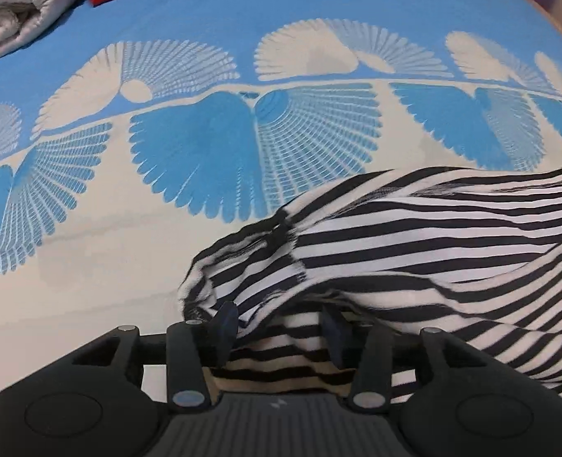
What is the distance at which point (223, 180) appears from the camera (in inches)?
10.15

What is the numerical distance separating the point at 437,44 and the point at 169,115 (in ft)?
1.375

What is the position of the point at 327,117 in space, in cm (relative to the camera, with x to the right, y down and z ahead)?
(4.6, -11.1, 29.3)

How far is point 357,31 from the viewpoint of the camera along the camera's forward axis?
0.377 m

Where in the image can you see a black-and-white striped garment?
[433, 257]

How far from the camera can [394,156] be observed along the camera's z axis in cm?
27.6

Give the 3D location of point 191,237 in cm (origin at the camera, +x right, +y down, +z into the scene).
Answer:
(-7.0, 0.7, 23.6)

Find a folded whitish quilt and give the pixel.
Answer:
[4, 13]

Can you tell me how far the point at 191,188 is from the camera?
0.832 feet

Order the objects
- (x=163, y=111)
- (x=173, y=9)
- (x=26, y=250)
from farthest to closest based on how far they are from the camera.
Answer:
1. (x=173, y=9)
2. (x=163, y=111)
3. (x=26, y=250)

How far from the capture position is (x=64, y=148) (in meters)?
0.271

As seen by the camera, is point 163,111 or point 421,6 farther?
point 421,6

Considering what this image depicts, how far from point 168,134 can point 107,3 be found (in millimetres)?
469

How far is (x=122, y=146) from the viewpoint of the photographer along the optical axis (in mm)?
272

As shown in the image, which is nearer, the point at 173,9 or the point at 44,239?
the point at 44,239

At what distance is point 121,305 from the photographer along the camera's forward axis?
0.210 m

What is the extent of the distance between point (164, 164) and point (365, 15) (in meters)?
0.404

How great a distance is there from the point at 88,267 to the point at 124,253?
0.036 meters

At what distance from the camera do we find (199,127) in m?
0.281
